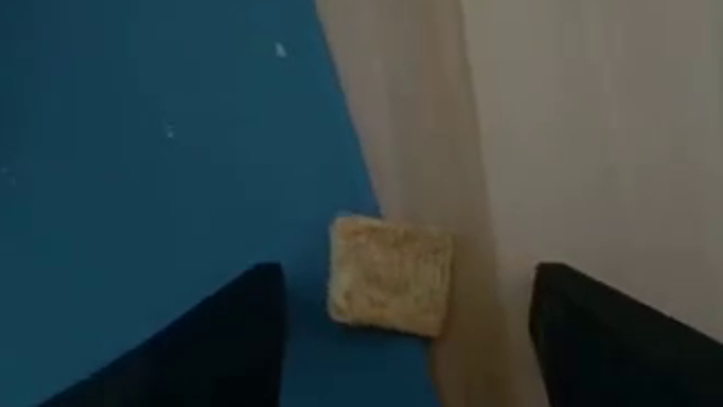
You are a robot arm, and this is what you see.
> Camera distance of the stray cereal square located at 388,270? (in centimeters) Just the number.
10.5
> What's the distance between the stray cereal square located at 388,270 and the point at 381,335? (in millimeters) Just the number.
10
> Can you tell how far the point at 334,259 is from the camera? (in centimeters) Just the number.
10.7
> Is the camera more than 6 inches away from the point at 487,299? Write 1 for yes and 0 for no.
0
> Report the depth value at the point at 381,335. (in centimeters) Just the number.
10.7
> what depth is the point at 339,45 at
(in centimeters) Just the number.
11.5
